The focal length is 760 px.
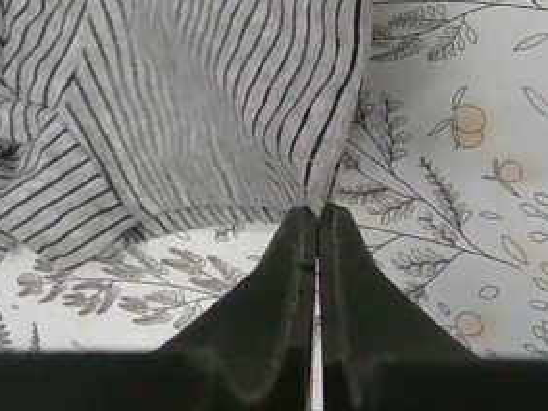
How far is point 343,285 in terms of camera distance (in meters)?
0.10

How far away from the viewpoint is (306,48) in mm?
232

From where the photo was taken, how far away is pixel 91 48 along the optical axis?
0.880 feet

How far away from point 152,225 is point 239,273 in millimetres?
37

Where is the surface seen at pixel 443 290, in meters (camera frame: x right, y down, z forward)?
(0.056, 0.028, 0.249)

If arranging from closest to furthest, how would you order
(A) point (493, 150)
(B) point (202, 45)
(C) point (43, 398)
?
1. (C) point (43, 398)
2. (A) point (493, 150)
3. (B) point (202, 45)

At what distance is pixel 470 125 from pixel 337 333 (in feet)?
0.50

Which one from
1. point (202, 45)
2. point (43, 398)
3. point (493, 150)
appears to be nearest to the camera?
point (43, 398)

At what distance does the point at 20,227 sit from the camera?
30.3 cm

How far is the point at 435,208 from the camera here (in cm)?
24.0

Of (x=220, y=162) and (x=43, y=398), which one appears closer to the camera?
(x=43, y=398)

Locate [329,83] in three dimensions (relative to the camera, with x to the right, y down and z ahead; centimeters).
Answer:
(1.7, -3.8, 23.2)

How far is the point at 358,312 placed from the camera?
9.3cm

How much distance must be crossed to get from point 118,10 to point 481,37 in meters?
0.12

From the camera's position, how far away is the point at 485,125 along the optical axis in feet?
0.74

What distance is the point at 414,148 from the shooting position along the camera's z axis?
0.24 meters

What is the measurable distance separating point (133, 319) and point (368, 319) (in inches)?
8.88

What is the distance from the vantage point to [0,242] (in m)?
0.31

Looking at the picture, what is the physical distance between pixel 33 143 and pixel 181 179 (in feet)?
0.21

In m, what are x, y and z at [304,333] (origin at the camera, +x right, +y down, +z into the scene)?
(0.004, 0.015, 0.091)

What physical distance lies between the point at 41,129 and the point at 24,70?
0.02 meters

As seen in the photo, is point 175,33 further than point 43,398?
Yes

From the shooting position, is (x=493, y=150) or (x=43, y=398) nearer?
(x=43, y=398)
